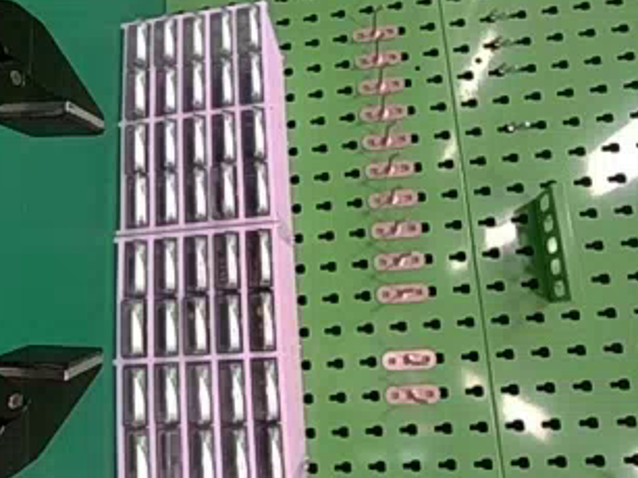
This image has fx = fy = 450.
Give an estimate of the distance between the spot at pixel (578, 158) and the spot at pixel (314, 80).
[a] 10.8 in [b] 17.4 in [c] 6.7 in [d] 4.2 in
[b] 17.4 in
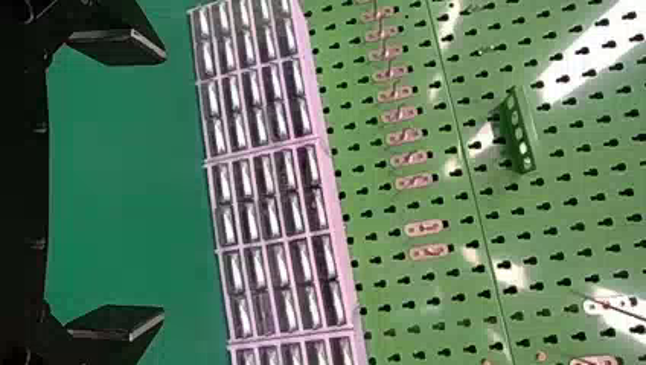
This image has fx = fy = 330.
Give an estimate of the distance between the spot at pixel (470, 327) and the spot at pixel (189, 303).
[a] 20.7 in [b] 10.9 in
[a] 20.7 in
